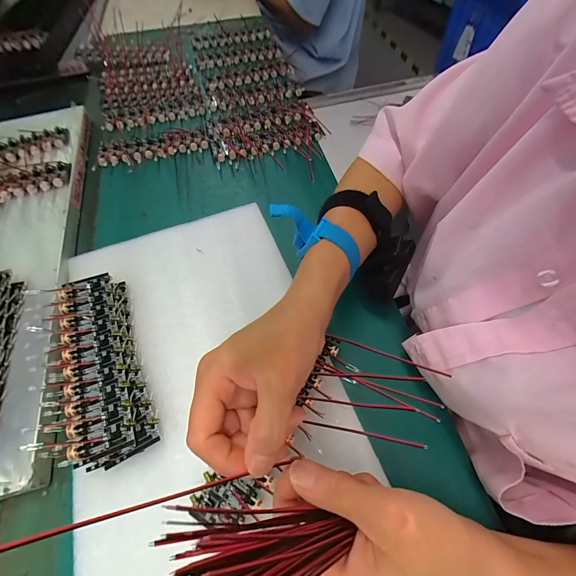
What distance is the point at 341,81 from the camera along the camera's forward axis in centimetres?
105.9

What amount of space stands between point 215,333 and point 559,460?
0.252m

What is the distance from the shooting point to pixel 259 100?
50.3cm

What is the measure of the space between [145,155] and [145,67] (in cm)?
30.0

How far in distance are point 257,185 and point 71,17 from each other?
517 mm

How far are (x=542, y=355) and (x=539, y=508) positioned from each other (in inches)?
4.21

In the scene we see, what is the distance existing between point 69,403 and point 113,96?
0.521m

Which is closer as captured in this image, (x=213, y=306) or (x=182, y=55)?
(x=213, y=306)

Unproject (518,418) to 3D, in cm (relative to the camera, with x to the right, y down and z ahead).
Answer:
(13.3, 7.5, 17.7)

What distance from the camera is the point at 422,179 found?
0.260 metres

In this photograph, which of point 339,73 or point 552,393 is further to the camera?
point 339,73

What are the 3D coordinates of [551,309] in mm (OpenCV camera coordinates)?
(160, 13, 187)

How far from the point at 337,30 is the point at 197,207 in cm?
83.5

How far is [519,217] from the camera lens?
7.55 inches

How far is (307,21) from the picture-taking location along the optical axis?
0.852 meters

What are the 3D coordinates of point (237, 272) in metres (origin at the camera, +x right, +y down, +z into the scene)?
(-0.053, -0.017, 0.322)

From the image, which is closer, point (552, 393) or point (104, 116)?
point (552, 393)

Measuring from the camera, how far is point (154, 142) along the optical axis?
456 millimetres

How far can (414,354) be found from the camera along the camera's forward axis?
0.242 meters

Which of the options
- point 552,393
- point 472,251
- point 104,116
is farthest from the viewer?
point 104,116

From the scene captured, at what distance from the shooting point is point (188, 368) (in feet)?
0.891

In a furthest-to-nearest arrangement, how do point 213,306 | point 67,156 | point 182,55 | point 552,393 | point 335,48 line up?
point 335,48 → point 182,55 → point 67,156 → point 213,306 → point 552,393

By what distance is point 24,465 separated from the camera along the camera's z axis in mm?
228
